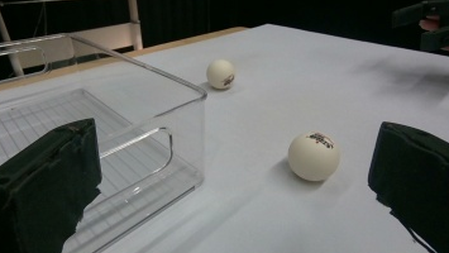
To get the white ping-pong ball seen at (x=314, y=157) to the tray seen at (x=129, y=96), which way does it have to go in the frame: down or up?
up

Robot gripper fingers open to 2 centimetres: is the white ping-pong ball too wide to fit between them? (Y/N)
Y

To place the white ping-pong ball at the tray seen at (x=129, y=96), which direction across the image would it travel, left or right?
left

